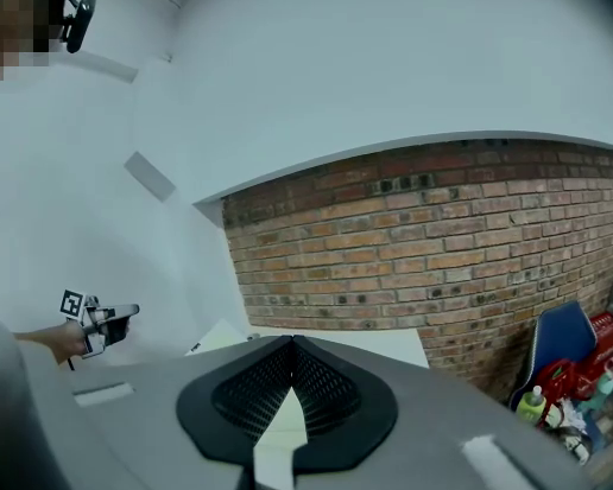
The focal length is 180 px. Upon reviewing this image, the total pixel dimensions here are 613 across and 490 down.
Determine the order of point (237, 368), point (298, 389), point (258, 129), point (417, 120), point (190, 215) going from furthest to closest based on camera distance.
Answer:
point (190, 215) → point (258, 129) → point (417, 120) → point (298, 389) → point (237, 368)

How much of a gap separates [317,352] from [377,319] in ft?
2.286

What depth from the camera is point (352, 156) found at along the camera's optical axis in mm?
530

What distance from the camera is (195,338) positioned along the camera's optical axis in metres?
0.686

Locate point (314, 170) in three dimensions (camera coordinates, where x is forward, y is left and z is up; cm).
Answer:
(65.0, -3.1, 28.2)

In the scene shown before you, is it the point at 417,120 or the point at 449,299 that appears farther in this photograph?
the point at 449,299

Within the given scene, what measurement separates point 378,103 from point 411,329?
2.589 ft

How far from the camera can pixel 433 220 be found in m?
0.555

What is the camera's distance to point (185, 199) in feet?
2.135

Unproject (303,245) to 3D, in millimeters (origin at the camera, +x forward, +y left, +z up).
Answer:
(715, 12, 0)

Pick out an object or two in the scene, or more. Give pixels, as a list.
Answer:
- table (354,343)

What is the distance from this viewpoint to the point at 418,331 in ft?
2.046

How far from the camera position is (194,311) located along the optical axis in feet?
2.190

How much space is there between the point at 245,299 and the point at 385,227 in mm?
728

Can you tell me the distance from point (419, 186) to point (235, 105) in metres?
0.710

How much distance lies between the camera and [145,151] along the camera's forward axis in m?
0.480

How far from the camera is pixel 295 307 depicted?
776 mm

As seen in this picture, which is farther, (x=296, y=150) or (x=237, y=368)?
(x=296, y=150)
